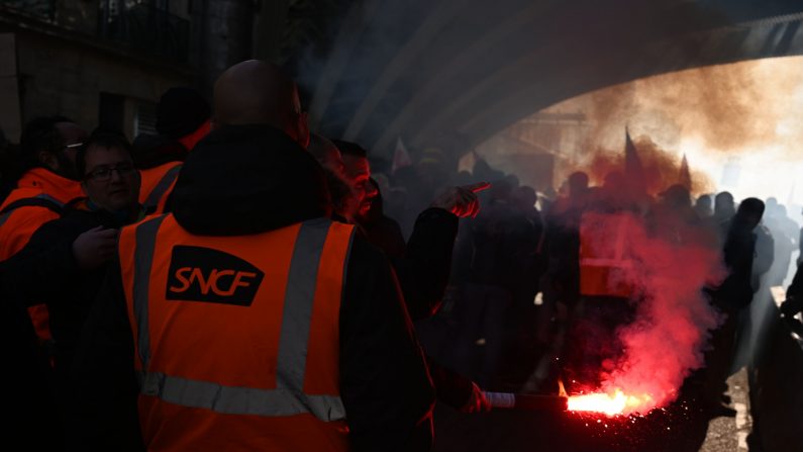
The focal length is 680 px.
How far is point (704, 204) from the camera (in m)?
8.727
